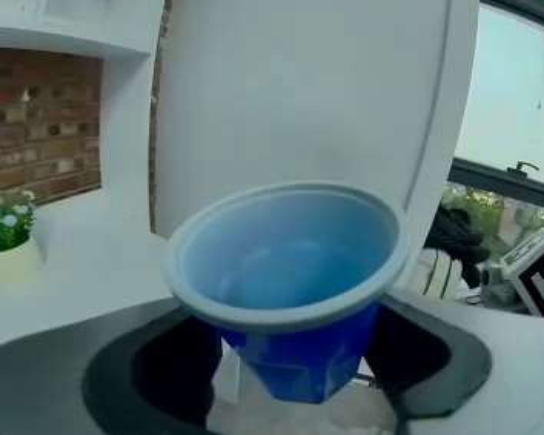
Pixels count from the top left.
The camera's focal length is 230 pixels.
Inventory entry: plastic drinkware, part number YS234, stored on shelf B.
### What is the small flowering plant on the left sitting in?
A pale, cream-coloured pot

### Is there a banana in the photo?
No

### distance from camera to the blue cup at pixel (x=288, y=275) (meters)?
0.100

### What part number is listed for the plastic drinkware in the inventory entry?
The listed part number is YS234.

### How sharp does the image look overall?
The image is somewhat soft, with fine details a little blurred.

